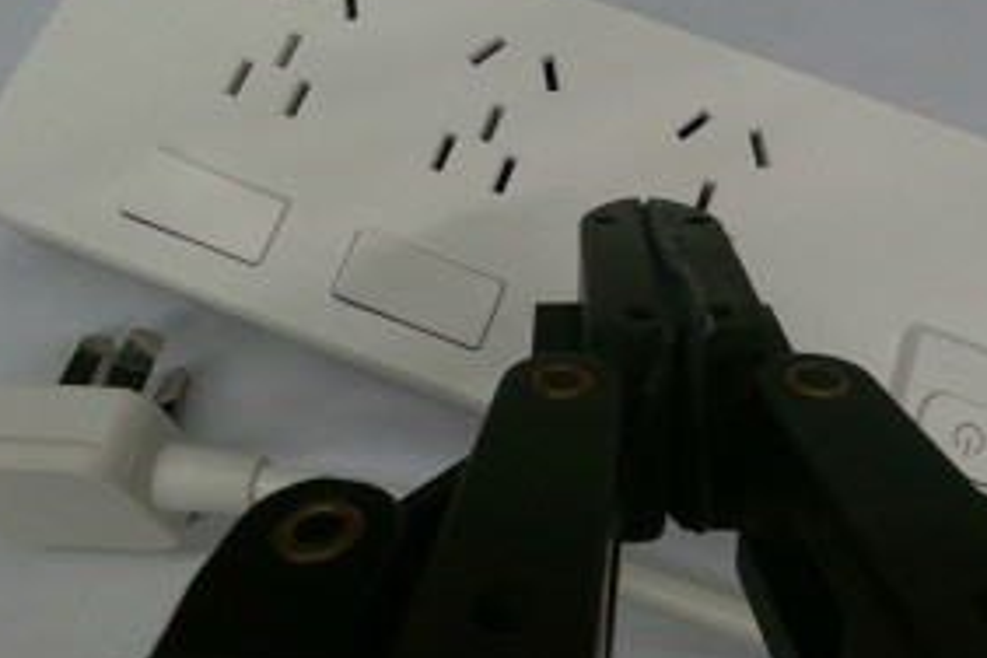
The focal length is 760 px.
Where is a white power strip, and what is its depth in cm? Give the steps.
Pixel: (320, 120)
Edge pixels: (474, 405), (612, 9)
Size in the image = √((612 − 474)² + (405 − 9)²) = 419 px
Real size ≈ 8.4 cm
Depth = focal length × real size / size in the image = 760 × 8.4 / 419 = 15.2 cm
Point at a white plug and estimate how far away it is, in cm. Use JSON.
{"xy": [64, 463], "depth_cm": 11.8}
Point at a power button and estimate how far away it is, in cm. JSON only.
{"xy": [974, 435], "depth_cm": 13.5}
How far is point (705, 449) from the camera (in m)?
0.082
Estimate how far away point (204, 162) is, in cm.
14.5
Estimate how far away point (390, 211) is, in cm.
14.3
